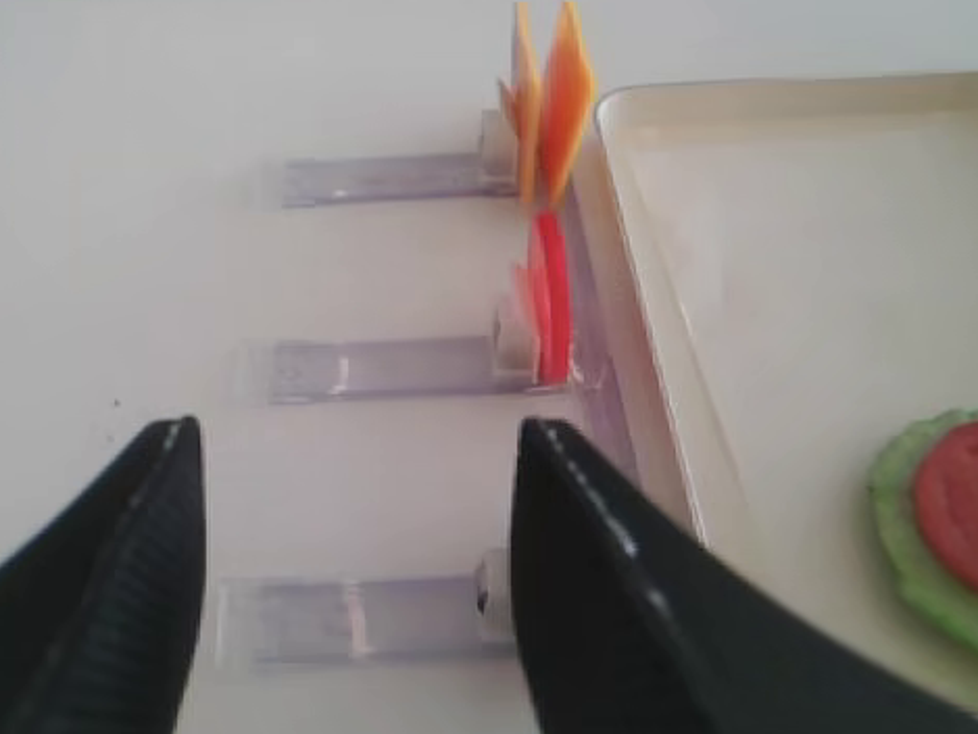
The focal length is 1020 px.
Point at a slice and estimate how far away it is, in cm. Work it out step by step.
Location: (568, 86)
Endpoints: (558, 205), (576, 10)
Apparent size = √((576 - 558)² + (205 - 10)²) = 196 px
True size ≈ 10.5 cm
Distance = focal length · true size / apparent size = 1020 · 10.5 / 196 = 54.6 cm
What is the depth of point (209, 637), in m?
0.421
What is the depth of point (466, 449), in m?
0.474
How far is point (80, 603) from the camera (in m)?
0.078
